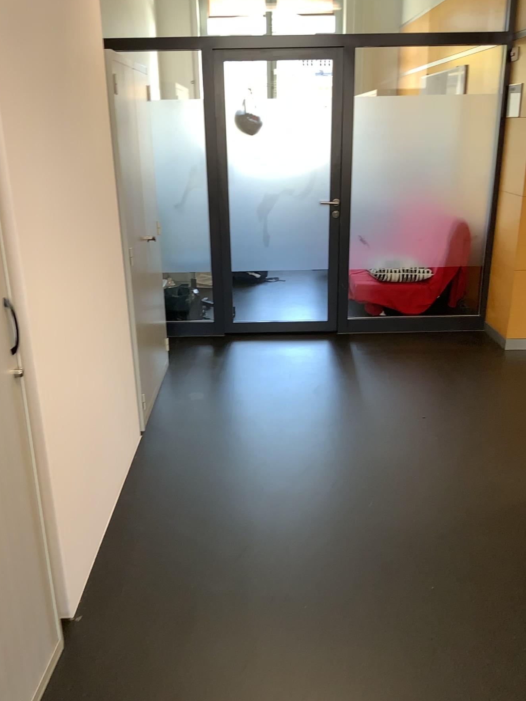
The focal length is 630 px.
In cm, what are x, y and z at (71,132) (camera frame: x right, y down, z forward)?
(-69, -78, 226)

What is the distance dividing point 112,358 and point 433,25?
11.8 ft

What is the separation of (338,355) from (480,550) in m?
2.19

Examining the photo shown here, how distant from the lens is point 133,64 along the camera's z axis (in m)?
3.68

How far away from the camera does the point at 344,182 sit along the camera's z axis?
4605 mm

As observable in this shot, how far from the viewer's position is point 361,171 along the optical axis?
181 inches

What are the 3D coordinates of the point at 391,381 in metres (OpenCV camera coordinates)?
(0.82, 0.20, 4.02)

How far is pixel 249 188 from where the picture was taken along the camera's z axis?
4671 mm

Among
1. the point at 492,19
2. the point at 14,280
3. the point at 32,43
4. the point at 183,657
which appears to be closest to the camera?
the point at 14,280

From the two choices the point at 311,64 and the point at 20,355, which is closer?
the point at 20,355

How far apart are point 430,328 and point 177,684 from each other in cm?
353

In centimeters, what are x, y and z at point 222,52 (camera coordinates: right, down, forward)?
(-28, -207, 434)

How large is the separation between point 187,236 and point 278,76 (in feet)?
4.34

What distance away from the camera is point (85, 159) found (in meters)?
2.45

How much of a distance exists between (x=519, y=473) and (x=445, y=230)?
235 centimetres

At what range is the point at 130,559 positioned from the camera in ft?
7.95

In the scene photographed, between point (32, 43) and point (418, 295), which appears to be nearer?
point (32, 43)

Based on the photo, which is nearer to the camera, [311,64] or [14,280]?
[14,280]

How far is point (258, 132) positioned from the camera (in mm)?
4532

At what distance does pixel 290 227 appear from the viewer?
188 inches

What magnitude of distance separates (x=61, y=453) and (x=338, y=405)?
76.5 inches

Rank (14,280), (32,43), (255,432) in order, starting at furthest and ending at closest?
(255,432)
(32,43)
(14,280)

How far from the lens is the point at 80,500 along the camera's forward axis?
7.53 feet
